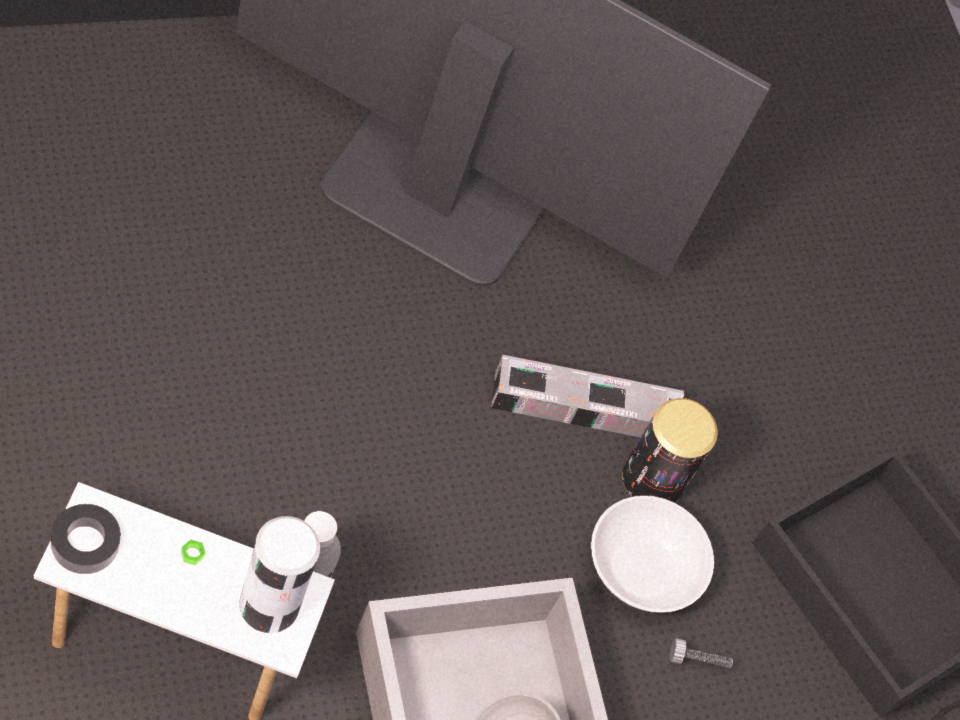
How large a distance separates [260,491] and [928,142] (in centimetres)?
93.4

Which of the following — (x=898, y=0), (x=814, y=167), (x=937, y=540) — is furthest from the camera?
(x=898, y=0)

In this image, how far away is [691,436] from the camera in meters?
2.033

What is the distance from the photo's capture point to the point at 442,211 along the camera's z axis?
2.235 m

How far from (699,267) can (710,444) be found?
0.316m

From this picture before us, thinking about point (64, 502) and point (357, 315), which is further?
point (357, 315)

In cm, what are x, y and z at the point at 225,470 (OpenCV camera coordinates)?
(-25.1, 10.9, 204.5)

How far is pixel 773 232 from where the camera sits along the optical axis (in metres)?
2.336

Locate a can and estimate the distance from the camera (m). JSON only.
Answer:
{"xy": [670, 450], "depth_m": 2.024}

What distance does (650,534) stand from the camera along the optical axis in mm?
2102

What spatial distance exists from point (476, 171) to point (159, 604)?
0.693m

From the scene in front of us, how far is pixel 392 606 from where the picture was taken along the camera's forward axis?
6.326 feet

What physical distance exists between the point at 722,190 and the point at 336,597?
684mm

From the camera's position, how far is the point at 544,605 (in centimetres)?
199.8

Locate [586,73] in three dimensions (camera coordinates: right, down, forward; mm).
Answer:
(103, -277, 2004)

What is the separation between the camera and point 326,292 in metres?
2.172

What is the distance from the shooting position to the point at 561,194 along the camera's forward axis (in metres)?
2.161

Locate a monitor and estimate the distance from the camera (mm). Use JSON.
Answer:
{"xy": [516, 121], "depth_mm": 2108}

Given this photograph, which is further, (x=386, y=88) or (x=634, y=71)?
(x=386, y=88)
